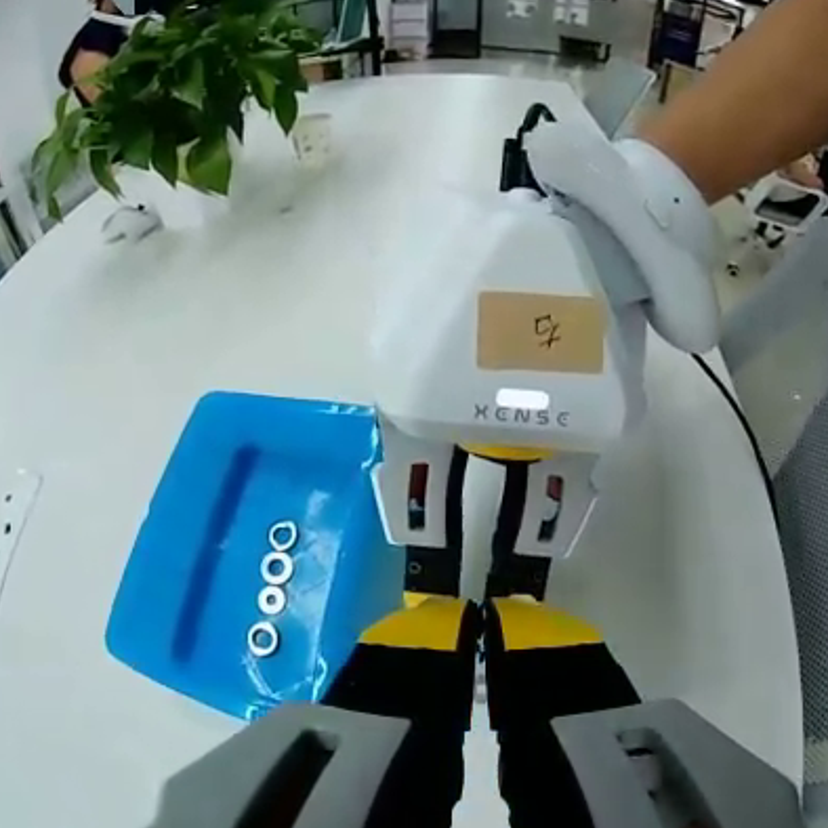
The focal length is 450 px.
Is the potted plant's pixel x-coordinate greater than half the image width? no
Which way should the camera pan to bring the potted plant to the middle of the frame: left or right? left
